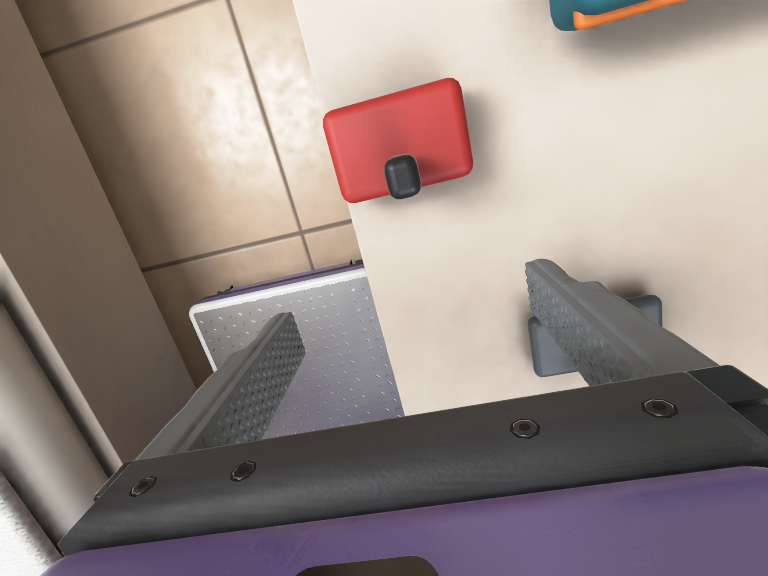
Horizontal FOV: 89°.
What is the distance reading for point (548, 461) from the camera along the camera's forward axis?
2.23 inches

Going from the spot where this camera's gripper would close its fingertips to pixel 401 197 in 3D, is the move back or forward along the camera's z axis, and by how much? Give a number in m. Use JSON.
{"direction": "forward", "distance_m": 0.019}

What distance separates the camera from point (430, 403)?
14.22 inches

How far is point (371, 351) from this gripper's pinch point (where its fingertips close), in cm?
85.9

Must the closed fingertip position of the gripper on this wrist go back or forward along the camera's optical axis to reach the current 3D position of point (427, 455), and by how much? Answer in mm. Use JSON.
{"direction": "back", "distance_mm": 122}

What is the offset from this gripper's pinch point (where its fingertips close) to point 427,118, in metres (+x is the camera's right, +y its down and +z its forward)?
(0.015, -0.115, 0.053)

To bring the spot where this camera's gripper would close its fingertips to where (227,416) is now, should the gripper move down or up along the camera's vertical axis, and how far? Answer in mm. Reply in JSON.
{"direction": "down", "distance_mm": 29}

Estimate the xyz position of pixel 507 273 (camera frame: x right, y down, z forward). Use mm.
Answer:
(100, -12, 314)

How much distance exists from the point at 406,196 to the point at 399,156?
0.067 feet

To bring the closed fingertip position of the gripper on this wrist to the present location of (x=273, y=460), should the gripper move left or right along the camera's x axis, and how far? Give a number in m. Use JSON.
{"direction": "left", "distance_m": 0.032}

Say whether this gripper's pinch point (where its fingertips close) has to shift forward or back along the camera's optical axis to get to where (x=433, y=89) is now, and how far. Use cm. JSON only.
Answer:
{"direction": "forward", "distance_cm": 4.8}

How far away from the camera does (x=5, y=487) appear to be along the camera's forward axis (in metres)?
0.678

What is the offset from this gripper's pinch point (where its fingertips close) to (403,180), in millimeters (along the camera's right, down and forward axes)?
(-2, -66, 14)

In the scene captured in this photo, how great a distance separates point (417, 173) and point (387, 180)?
0.016 m

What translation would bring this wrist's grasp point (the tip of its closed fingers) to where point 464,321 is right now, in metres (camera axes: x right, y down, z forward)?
(0.057, 0.018, 0.146)

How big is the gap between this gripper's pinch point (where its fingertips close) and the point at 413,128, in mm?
123

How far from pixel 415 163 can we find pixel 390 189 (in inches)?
0.72

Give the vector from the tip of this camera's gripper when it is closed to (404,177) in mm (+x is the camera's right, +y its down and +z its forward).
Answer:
(-1, -67, 13)

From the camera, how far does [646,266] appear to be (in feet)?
1.000

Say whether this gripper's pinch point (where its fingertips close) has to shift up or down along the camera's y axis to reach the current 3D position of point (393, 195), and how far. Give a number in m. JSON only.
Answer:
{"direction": "up", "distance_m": 0.059}
